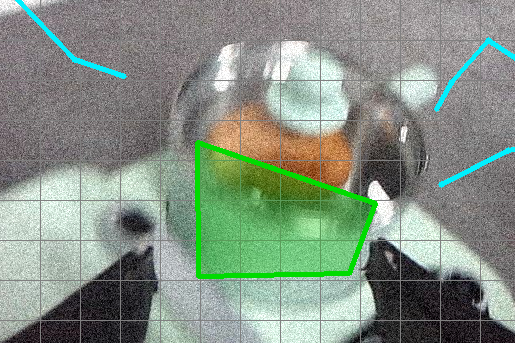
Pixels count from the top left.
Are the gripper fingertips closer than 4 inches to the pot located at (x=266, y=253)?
no
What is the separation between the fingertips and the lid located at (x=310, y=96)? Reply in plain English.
The gap between the jaw tips and the lid located at (x=310, y=96) is about 7.2 inches.
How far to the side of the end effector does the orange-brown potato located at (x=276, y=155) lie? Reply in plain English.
The horizontal offset in the image from the tool tip to the orange-brown potato located at (x=276, y=155) is 0.3 inches right.
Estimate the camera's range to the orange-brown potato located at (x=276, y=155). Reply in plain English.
The distance between the camera and the orange-brown potato located at (x=276, y=155) comes out to 12.8 inches.
